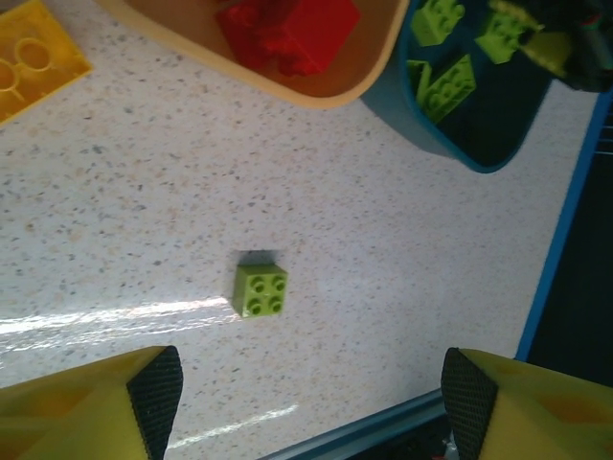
**How far left or right of the fingertips is the yellow lego at (41, 61)?
a. left: 12 centimetres
b. right: 12 centimetres**
a. left: 12 centimetres

**What's the approach distance from the fingertips to the yellow lego at (41, 61)?
a. 10 centimetres
b. 7 centimetres**
a. 10 centimetres

